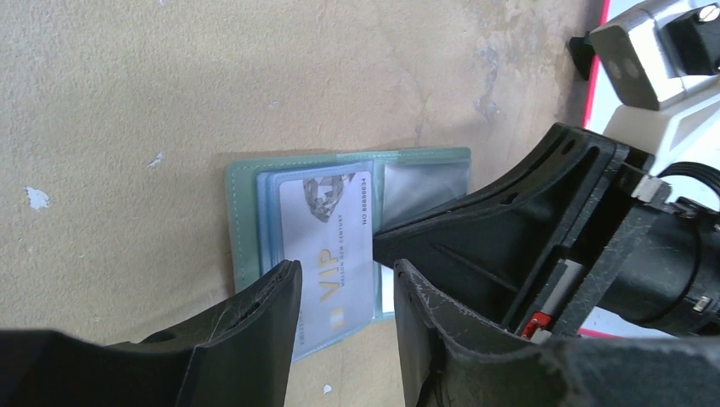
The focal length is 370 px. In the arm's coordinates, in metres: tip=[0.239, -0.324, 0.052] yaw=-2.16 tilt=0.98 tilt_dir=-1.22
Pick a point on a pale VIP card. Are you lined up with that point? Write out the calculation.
Pale VIP card: pixel (326, 209)
Where the gripper would land, going straight down: (302, 254)
Error right in the image ~ 0.012 m
Error up in the image ~ 0.020 m
Image right, in the arm's axes = (cos(yaw), sin(yaw)) = (cos(-2.16), sin(-2.16)) = (-0.556, -0.831)
Image up, in the arm's axes = (-sin(yaw), cos(yaw)) = (0.831, -0.556)
Move = error right * image right + error up * image up = 0.012 * (-0.556, -0.831) + 0.020 * (0.831, -0.556) = (0.010, -0.021) m
Target = tip + move = (0.239, -0.324) + (0.010, -0.021) = (0.249, -0.345) m
Length of the move = sqrt(0.010**2 + (-0.021)**2) = 0.023 m
Lined up (within 0.02 m)? 0.023 >= 0.02, so no
